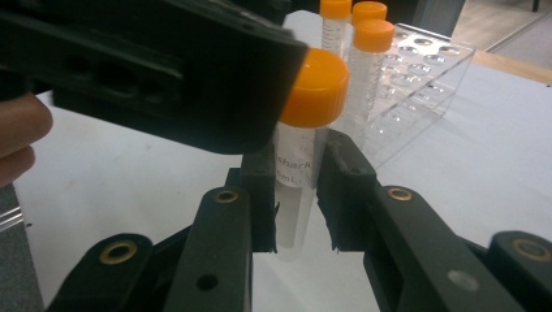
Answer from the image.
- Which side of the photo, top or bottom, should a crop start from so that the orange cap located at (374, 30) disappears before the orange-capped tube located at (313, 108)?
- Top
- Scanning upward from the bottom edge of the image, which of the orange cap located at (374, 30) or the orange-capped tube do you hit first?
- The orange-capped tube
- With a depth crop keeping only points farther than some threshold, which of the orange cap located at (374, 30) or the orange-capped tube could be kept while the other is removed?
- The orange cap
